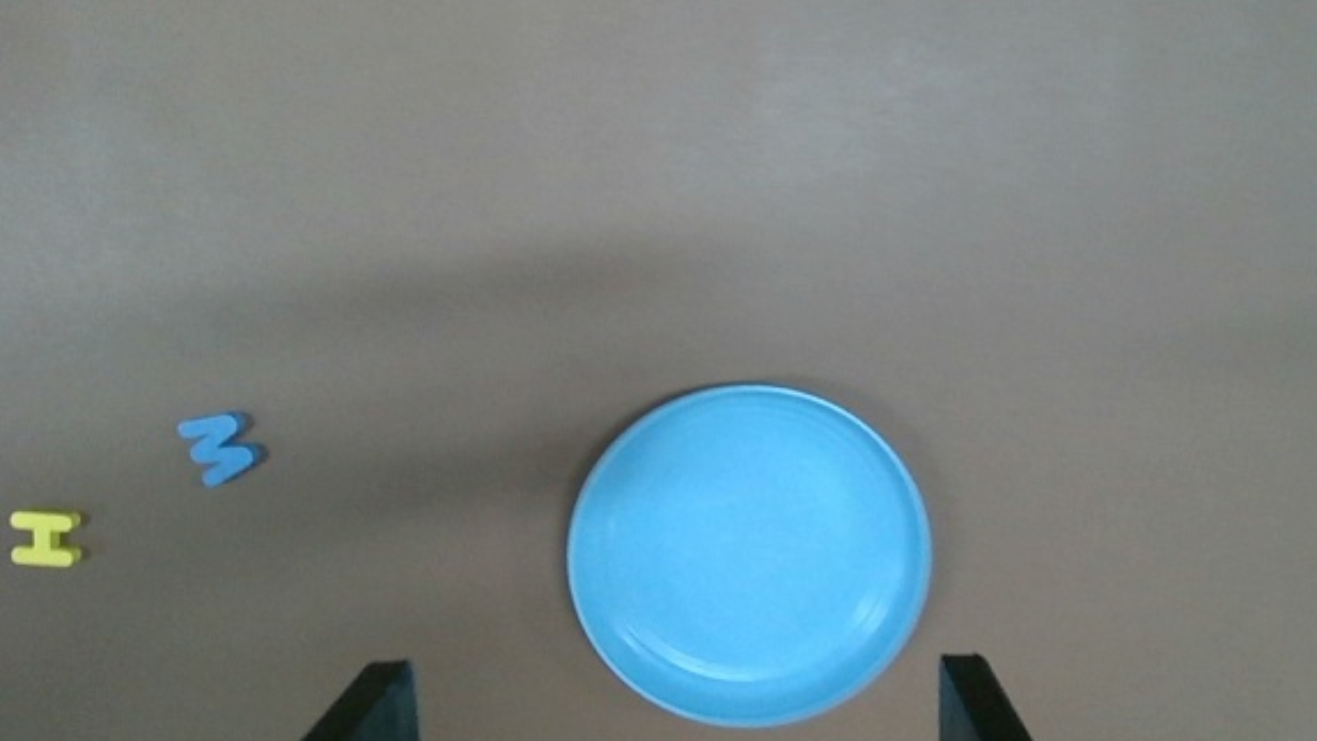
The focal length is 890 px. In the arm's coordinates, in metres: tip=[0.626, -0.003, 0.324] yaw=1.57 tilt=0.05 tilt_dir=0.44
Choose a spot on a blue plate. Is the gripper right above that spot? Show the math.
Blue plate: at (751, 554)
Going straight down, the gripper lands at: (700, 358)
Gap right in the image ~ 0.027 m
Gap up in the image ~ -0.113 m
Image right, in the arm's axes = (cos(yaw), sin(yaw)) = (cos(1.57), sin(1.57)) = (0.001, 1.000)
Image up, in the arm's axes = (-sin(yaw), cos(yaw)) = (-1.000, 0.001)
Move = gap right * image right + gap up * image up = 0.027 * (0.001, 1.000) + (-0.113) * (-1.000, 0.001) = (0.113, 0.027) m
New position = tip + move = (0.626, -0.003) + (0.113, 0.027) = (0.739, 0.024) m
Length of the move = sqrt(0.113**2 + 0.027**2) = 0.116 m
Lined up (within 0.02 m)? 0.116 >= 0.02, so no
